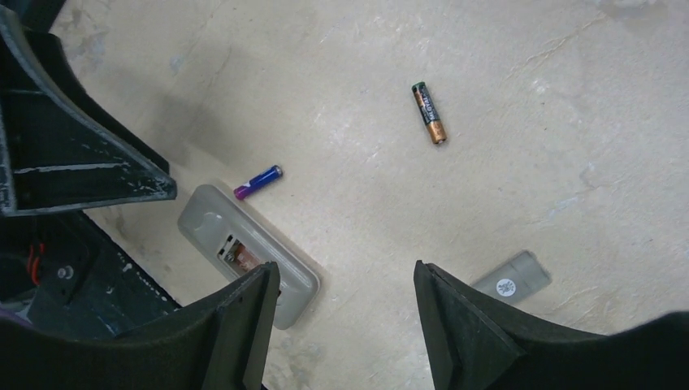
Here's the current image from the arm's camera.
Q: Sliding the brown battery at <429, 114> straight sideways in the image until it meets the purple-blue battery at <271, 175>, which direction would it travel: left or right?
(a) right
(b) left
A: (b) left
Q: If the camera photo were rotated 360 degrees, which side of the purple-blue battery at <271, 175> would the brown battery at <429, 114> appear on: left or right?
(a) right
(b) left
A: (a) right
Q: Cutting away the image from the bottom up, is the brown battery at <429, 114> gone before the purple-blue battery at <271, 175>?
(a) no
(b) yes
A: (a) no
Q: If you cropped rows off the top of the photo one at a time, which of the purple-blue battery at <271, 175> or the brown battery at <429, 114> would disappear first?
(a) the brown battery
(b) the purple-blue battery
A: (a) the brown battery
